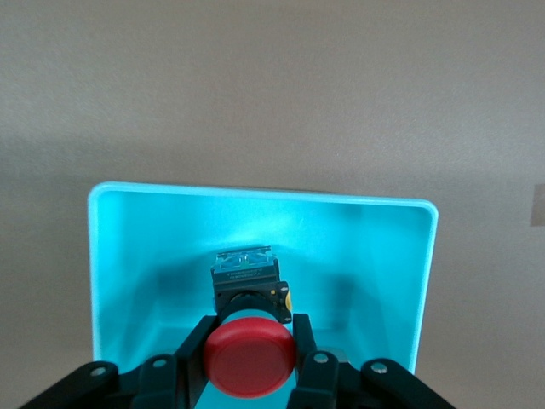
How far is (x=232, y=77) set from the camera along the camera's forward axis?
0.19 meters

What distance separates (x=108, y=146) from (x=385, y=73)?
169mm

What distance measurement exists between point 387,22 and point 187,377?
210 millimetres

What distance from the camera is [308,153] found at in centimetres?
20.2

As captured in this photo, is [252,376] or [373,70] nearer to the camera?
[252,376]

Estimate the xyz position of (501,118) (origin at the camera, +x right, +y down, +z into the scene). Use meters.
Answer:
(0.146, -0.057, 0.210)

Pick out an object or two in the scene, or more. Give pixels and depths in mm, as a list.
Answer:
- red button (249, 357): 126 mm
- cyan box (255, 218): 204 mm

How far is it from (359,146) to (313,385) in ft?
0.48

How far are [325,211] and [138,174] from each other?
11.5 centimetres

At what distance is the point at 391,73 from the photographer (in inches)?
7.82

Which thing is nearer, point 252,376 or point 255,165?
point 252,376

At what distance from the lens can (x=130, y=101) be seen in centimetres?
18.7

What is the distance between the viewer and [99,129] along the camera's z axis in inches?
7.41

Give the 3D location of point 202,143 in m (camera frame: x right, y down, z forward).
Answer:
(-0.043, -0.038, 0.195)

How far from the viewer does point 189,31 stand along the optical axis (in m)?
0.18

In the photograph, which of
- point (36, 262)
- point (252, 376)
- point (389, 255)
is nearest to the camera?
point (252, 376)

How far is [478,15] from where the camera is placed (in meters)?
0.20

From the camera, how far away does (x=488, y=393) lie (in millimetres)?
244
